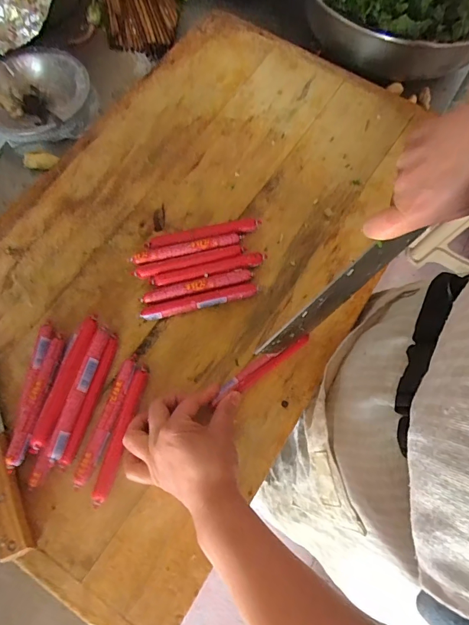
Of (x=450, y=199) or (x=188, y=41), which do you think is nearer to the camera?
(x=450, y=199)

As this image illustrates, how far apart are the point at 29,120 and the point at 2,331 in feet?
1.229

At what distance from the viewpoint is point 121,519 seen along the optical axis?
394mm

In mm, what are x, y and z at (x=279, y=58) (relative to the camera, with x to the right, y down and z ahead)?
(71, -402, 627)

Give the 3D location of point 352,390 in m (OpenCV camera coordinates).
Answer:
(0.107, 0.070, 0.357)

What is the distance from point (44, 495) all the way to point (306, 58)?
0.706 metres

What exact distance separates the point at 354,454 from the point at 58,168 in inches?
19.93

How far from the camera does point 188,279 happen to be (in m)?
0.474

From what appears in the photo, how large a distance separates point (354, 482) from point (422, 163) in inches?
10.29

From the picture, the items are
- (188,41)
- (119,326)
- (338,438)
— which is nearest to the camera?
(338,438)

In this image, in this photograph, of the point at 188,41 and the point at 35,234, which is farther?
the point at 188,41

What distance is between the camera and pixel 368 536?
338 millimetres

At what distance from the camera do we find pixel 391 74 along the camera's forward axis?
668 millimetres

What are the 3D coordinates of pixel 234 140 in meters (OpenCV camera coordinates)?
(0.000, -0.251, 0.579)

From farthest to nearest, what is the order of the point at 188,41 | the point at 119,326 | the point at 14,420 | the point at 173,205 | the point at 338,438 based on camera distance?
1. the point at 188,41
2. the point at 173,205
3. the point at 119,326
4. the point at 14,420
5. the point at 338,438

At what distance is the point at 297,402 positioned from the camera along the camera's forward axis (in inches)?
17.01

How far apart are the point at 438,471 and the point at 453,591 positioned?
0.044 m

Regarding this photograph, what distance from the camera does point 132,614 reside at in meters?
0.363

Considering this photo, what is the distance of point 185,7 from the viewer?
74.3cm

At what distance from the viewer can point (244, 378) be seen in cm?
43.1

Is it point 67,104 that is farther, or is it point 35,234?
point 67,104

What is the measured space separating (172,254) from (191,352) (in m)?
0.123

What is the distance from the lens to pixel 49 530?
0.390m
